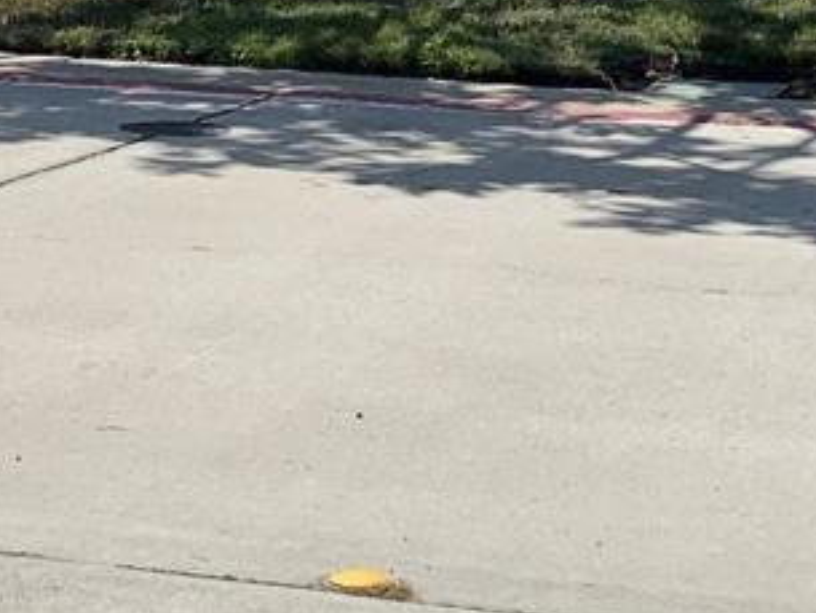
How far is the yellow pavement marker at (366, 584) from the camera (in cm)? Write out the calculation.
Edges: (323, 579), (410, 586)
Physical span across the line of sight ≈ 14.4 cm
Span in the image = √((410 − 323)² + (586 − 579)²) = 87 px
Focal length ≈ 3160 px
Distance = focal length × physical span / span in the image = 3160 × 14.4 / 87 = 523.0 cm
